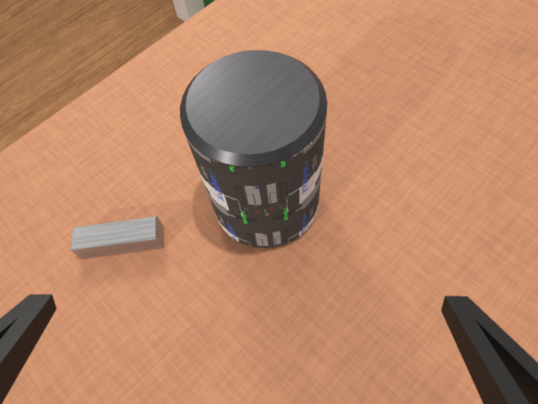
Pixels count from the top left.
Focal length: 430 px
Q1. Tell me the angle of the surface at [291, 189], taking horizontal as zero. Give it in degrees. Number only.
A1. 90

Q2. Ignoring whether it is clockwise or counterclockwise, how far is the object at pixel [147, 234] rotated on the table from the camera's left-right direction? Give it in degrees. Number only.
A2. 7

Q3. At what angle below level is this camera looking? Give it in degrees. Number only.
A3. 62

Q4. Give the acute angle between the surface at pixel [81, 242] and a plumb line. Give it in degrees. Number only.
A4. 89

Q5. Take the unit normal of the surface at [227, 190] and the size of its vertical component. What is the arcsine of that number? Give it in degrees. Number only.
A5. 0

